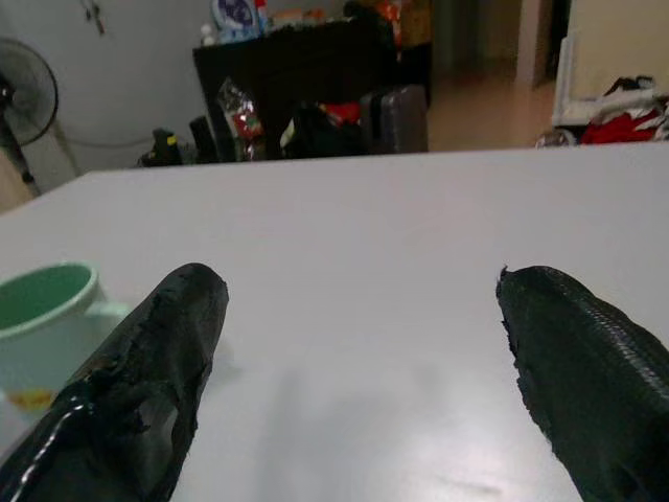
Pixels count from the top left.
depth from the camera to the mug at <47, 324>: About 23.6 centimeters
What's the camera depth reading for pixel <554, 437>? About 8.4 centimeters
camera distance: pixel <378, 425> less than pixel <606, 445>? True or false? False
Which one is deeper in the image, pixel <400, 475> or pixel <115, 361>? Pixel <400, 475>
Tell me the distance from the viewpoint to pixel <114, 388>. About 6.0 centimeters
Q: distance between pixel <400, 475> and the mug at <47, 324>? About 20.7 centimeters
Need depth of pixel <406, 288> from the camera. About 33.9 centimeters
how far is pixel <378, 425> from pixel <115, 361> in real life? About 20.3 centimeters
